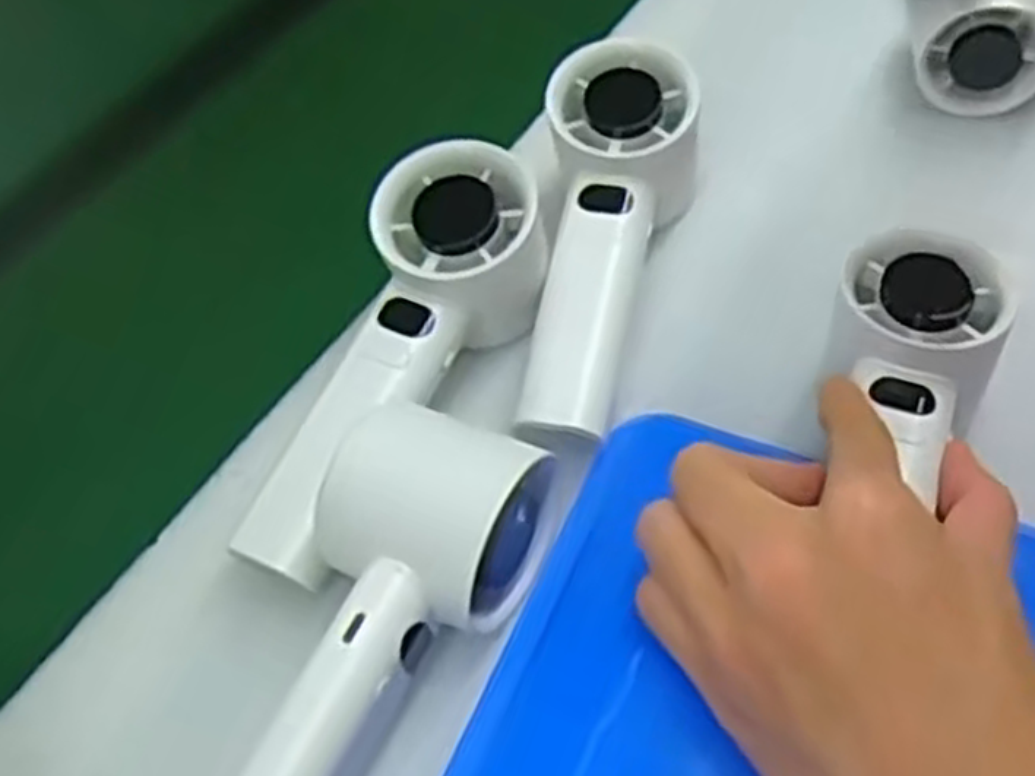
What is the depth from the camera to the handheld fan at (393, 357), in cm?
38.9
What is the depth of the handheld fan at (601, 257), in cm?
42.3
